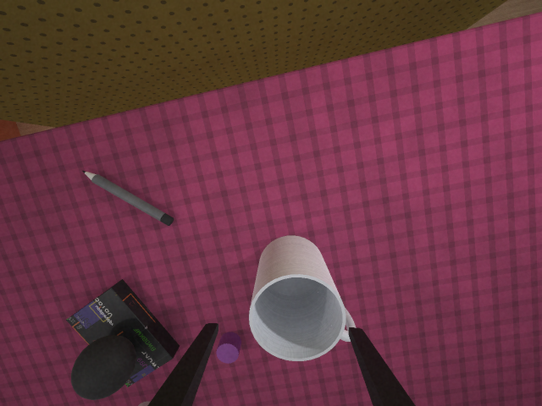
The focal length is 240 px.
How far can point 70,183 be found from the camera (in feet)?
1.061

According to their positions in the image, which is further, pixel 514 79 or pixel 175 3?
pixel 175 3

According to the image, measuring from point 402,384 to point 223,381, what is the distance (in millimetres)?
267

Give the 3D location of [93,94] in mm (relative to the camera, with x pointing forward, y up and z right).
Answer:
(839, 377, -614)

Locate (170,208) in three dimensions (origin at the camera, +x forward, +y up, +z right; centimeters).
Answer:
(32.4, -0.7, -13.4)

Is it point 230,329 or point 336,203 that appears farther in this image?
point 230,329

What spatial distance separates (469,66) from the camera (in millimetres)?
282

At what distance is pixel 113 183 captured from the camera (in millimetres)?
314

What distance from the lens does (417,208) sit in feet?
1.027

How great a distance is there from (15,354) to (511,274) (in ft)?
2.396

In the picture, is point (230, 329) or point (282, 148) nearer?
point (282, 148)

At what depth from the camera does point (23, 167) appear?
12.67 inches

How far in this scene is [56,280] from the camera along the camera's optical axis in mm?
349

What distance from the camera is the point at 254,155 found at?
1.012ft

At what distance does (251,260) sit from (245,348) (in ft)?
0.455

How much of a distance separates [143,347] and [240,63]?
0.855 metres

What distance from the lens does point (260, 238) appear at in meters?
0.327
